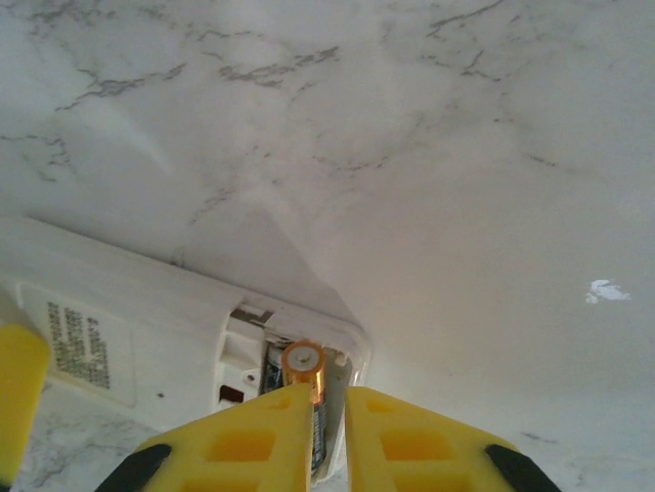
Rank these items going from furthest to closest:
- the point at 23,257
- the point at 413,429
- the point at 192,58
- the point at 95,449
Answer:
the point at 95,449 > the point at 23,257 > the point at 192,58 > the point at 413,429

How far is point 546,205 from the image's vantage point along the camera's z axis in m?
0.082

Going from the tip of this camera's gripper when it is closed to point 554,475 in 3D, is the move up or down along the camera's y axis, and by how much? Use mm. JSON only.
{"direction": "down", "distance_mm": 21}

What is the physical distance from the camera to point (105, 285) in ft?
0.359

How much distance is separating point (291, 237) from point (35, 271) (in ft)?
0.254

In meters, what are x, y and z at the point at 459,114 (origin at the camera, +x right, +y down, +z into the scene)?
(0.027, -0.027, 0.082)

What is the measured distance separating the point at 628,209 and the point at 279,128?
7.5 centimetres

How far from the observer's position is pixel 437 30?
0.078 m

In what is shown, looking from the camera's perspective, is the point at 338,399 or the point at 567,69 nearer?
the point at 567,69

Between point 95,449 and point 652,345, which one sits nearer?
point 652,345

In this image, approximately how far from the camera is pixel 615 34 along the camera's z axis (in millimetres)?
69

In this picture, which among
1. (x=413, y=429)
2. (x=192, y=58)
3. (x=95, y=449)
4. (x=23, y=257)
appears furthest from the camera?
(x=95, y=449)

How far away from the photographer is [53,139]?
0.120 meters

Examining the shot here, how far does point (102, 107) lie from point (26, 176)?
43 millimetres

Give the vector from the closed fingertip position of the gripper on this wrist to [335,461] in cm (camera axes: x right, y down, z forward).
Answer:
(0.2, 2.5, 2.3)

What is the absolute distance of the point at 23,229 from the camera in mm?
126

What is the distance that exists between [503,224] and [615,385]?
4.5 cm

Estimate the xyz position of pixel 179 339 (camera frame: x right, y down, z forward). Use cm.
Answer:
(-3.9, 2.4, 10.5)

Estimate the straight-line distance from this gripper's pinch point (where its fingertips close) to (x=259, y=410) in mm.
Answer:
23

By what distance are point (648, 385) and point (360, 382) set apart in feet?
0.212

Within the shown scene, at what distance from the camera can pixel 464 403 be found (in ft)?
0.339

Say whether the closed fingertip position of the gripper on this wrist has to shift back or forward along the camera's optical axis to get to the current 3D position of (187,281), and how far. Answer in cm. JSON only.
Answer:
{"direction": "forward", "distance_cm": 1.8}

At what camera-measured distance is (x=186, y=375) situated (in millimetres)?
108

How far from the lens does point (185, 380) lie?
0.357 ft

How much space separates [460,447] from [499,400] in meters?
0.043

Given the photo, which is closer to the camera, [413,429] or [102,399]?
[413,429]

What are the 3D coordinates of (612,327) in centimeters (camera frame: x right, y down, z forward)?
(6.1, 1.7, 8.5)
